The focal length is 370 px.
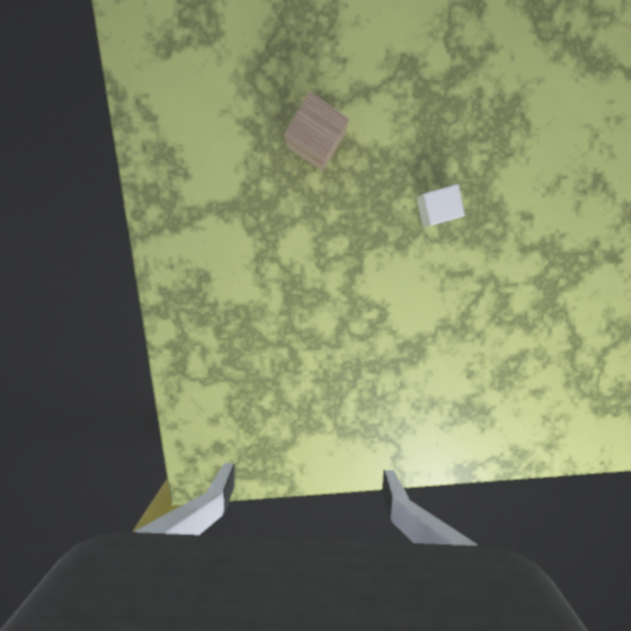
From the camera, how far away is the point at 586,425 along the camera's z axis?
1.310 ft

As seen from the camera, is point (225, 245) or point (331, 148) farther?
point (225, 245)

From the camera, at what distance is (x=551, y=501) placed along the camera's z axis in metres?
1.112

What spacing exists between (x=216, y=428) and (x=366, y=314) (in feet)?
0.656

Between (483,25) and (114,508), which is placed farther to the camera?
(114,508)

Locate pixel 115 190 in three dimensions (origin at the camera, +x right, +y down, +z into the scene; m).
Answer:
(-0.517, -0.322, 0.963)

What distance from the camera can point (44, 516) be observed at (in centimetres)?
111.2

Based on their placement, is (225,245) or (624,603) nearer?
(225,245)

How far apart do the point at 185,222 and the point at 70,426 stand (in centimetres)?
99.6

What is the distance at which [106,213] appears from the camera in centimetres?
97.2

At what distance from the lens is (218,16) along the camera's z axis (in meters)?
0.334

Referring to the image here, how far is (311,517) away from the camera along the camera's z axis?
43.98 inches

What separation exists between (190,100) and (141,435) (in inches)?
38.83

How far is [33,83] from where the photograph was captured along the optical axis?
921 millimetres

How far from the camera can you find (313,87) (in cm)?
34.4

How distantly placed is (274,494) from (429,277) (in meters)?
0.287

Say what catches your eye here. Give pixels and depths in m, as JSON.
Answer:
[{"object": "block", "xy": [441, 205], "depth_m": 0.337}, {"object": "cube", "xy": [316, 131], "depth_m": 0.313}]

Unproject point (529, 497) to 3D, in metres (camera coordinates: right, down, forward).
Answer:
(0.636, 0.542, 1.109)
